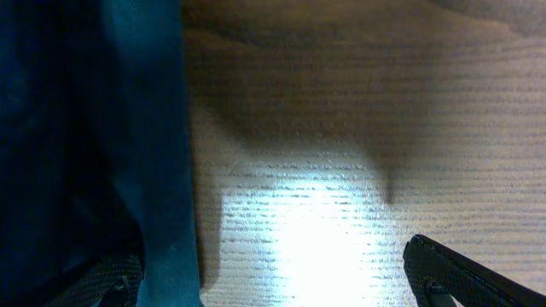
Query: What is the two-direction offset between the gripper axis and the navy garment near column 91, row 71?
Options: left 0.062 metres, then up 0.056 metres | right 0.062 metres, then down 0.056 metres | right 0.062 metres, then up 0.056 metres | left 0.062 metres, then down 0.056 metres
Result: left 0.062 metres, then up 0.056 metres
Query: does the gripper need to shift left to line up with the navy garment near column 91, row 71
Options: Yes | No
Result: Yes
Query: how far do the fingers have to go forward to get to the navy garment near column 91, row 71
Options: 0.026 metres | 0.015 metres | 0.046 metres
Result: 0.026 metres
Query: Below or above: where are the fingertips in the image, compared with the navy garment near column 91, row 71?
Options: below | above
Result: below
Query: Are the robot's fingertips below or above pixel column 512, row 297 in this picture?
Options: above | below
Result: above
